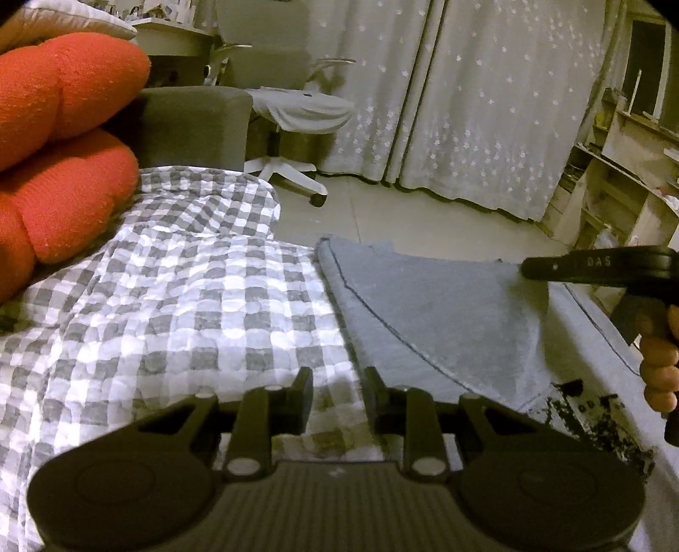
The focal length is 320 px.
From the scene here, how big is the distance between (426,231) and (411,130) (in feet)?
2.015

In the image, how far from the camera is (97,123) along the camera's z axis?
0.233 metres

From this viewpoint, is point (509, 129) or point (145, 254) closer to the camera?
point (145, 254)

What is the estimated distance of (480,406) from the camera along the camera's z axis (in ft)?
0.302

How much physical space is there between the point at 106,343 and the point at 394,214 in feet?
4.792

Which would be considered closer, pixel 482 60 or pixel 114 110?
pixel 114 110

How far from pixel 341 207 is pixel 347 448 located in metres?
1.357

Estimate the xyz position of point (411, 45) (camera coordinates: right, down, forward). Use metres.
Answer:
(0.396, -1.319, 1.220)

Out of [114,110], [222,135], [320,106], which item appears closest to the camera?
[114,110]

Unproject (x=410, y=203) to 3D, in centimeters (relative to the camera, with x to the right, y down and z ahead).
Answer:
(41.2, -53.1, 165.8)

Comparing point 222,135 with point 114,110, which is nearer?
point 114,110

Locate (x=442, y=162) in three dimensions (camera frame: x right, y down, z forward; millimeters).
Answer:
(619, -794, 1649)

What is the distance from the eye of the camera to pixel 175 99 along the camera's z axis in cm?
35.4

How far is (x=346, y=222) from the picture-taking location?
132.2 cm

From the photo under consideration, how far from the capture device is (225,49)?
89.7 centimetres

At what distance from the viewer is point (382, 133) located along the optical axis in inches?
61.35

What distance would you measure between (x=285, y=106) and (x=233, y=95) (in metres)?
0.662

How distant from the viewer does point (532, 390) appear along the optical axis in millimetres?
212

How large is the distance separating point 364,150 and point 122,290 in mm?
1661

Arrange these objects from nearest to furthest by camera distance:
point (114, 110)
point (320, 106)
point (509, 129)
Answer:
point (114, 110), point (320, 106), point (509, 129)

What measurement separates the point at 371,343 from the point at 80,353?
205 mm

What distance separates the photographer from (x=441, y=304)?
0.886 ft

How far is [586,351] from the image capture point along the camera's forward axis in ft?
0.874
